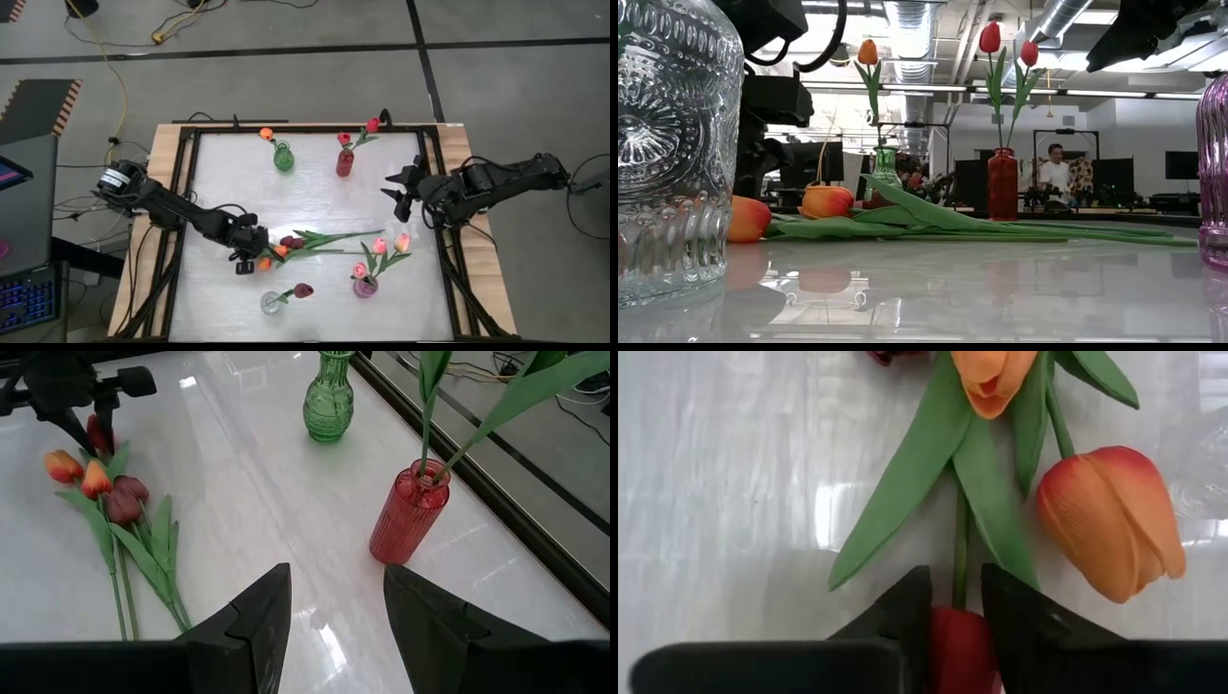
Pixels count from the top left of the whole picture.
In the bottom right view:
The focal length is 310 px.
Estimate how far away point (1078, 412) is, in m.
0.112
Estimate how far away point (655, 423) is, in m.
0.103
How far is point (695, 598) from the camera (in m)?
0.106
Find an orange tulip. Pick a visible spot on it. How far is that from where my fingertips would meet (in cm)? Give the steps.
Where the fingertips would meet: at (954, 579), depth: about 11.0 cm
Orange tulip: at (1112, 521), depth: about 8.7 cm
Ahead = object depth - fingertip depth = 8.7 - 11.0 = -2.3 cm
Right of the fingertips: about 4.3 cm
Down from the fingertips: about -2.0 cm
Total distance = sqrt(ahead^2 + right^2 + down^2) = sqrt((-2.3)^2 + 4.3^2 + (-2.0)^2) = 5.3 cm
